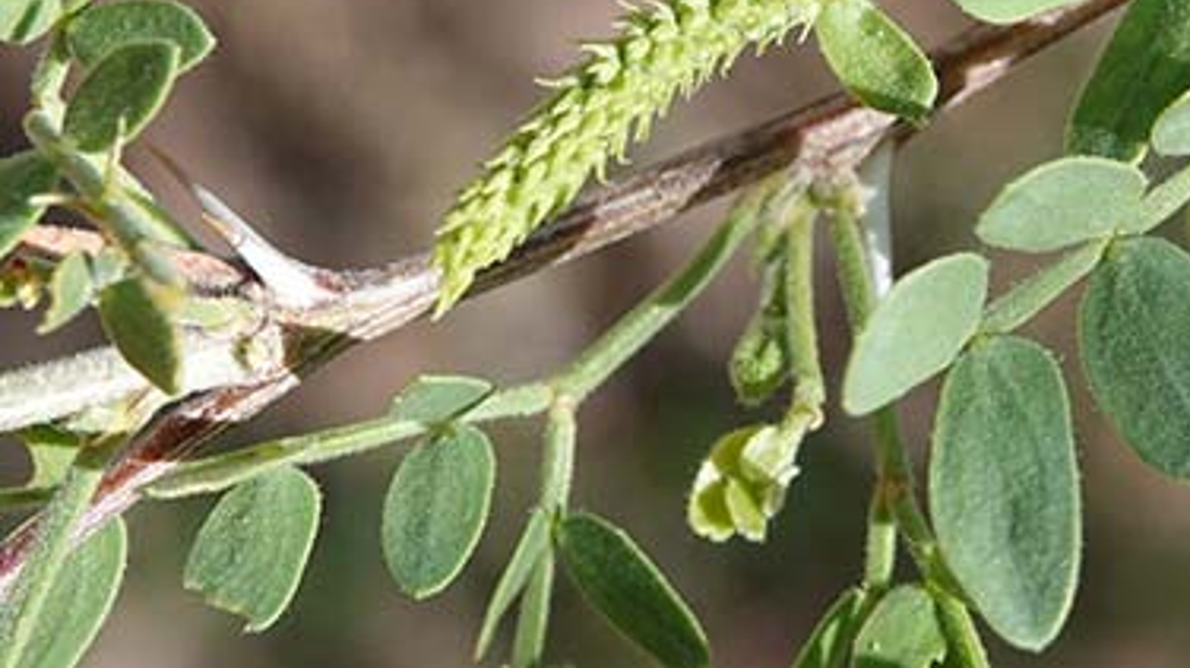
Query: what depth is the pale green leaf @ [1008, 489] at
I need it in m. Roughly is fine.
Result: 0.14 m
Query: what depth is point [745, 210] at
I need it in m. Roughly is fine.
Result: 0.17 m
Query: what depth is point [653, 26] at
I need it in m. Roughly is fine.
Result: 0.15 m
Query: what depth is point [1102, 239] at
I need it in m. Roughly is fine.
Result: 0.15 m
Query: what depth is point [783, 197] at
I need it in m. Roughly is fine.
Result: 0.17 m
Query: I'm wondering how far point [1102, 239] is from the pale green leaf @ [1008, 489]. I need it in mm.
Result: 12 mm
